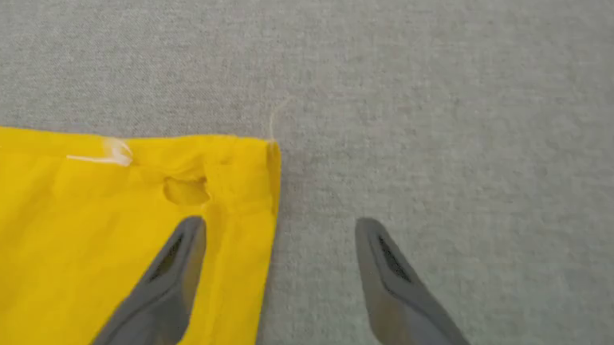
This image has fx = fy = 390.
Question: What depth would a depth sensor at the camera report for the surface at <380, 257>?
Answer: About 4 inches.

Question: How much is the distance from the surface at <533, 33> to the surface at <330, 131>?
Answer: About 4 inches.

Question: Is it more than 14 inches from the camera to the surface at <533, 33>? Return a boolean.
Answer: False

